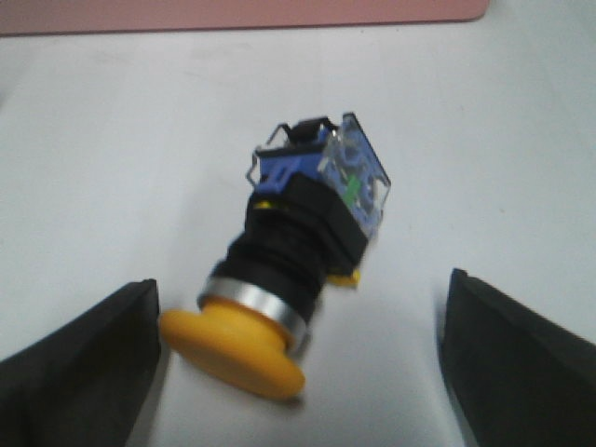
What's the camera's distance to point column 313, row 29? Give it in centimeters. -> 24.7 centimeters
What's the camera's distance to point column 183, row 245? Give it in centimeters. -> 16.2 centimeters
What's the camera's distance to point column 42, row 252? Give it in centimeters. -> 16.4 centimeters
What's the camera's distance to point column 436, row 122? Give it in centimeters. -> 19.4 centimeters
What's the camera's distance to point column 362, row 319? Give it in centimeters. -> 14.1 centimeters
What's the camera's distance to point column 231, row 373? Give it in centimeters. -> 11.2 centimeters
